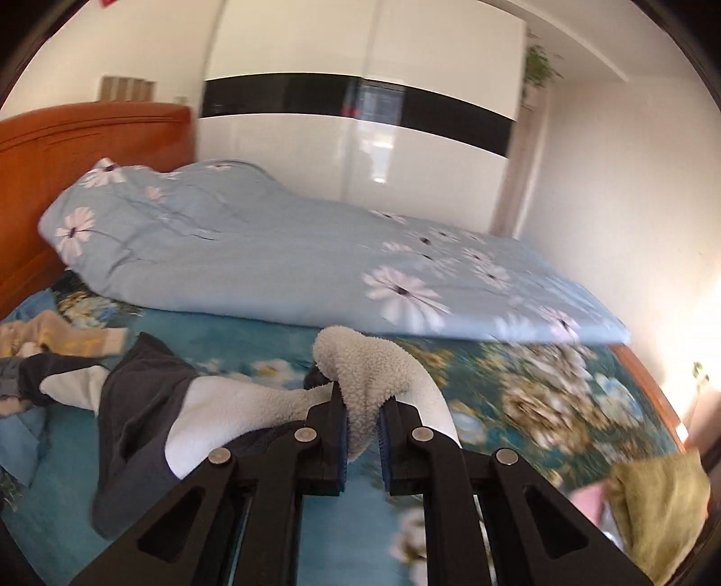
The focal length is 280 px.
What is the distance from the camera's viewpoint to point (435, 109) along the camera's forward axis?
1.311 metres

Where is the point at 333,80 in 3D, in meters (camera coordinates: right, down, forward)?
(-0.143, -1.354, 1.218)

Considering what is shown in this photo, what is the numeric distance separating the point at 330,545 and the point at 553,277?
1134 mm

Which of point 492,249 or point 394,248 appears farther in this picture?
point 492,249

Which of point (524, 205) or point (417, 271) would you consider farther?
point (524, 205)

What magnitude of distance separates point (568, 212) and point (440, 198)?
161.7cm

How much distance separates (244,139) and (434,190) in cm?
124.6

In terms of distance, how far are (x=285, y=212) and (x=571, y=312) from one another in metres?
1.110

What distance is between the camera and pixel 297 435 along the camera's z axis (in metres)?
0.076

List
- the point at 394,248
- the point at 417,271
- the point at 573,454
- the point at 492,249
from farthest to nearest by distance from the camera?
the point at 492,249
the point at 394,248
the point at 417,271
the point at 573,454

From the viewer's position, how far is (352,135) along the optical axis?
1.411 metres

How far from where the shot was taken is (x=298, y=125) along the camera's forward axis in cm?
136.7

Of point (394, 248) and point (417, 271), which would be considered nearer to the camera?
point (417, 271)

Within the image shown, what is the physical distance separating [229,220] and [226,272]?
0.406m

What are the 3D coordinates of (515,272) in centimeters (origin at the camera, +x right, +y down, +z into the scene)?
(57.5, -13.7, 88.6)

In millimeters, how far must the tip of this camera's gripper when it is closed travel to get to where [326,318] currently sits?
409

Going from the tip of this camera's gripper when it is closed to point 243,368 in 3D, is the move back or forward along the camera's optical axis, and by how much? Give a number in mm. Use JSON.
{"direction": "forward", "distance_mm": 300}

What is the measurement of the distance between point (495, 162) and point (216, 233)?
1671mm

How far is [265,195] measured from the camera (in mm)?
1176

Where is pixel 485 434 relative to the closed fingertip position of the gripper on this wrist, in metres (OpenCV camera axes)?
(0.197, 0.158, 0.239)

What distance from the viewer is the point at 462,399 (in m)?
0.429

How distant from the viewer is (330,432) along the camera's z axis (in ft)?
0.259

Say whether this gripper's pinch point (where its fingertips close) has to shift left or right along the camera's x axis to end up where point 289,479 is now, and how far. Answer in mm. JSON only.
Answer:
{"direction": "left", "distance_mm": 18}

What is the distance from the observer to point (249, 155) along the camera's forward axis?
1.439 metres

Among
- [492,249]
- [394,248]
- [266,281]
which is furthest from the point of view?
[492,249]

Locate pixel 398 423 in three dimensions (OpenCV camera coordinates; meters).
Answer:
(0.013, 0.037, 0.083)

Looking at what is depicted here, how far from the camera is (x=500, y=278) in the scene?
797 mm
